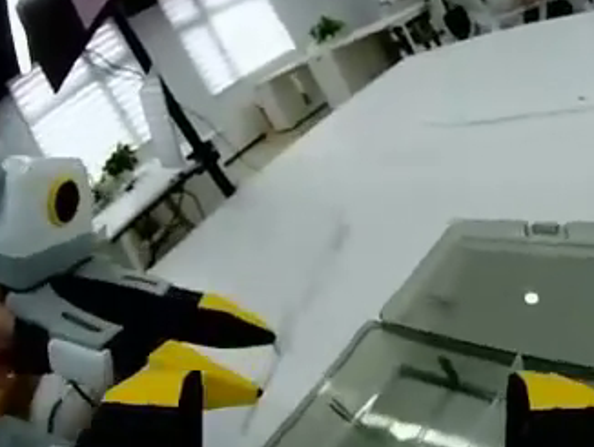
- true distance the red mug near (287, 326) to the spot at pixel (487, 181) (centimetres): No red mug in this image
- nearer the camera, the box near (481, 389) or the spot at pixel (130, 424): spot at pixel (130, 424)
